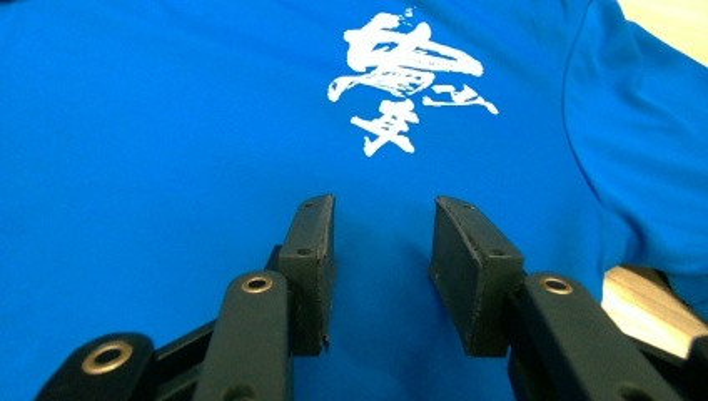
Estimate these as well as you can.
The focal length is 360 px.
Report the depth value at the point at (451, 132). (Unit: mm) ~142mm
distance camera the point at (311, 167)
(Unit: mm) ~126mm
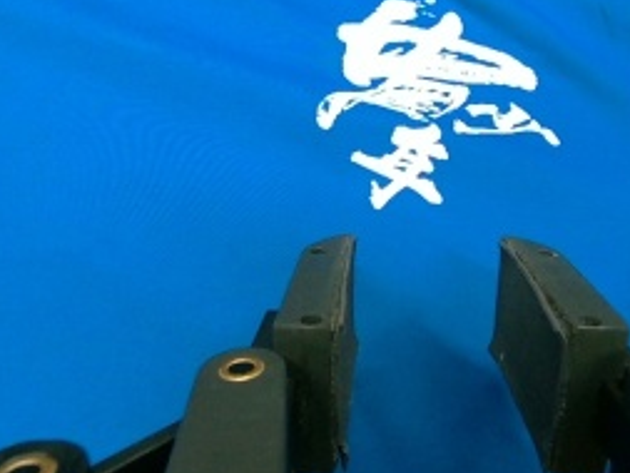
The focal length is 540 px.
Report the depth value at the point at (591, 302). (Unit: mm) ~71mm
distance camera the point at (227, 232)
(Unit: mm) ~128mm
